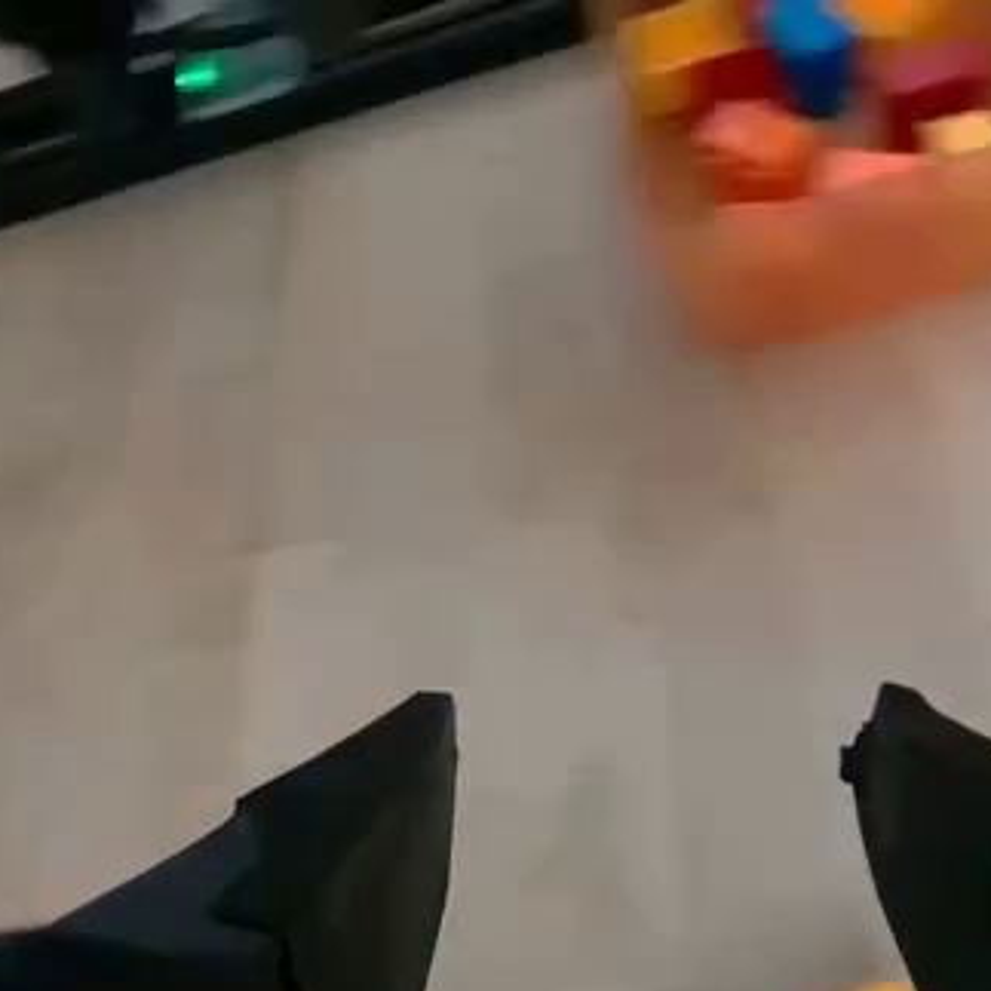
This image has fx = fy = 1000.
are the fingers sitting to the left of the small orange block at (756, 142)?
yes
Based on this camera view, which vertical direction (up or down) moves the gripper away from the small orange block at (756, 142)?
down
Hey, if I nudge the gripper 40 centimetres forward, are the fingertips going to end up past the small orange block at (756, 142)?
yes
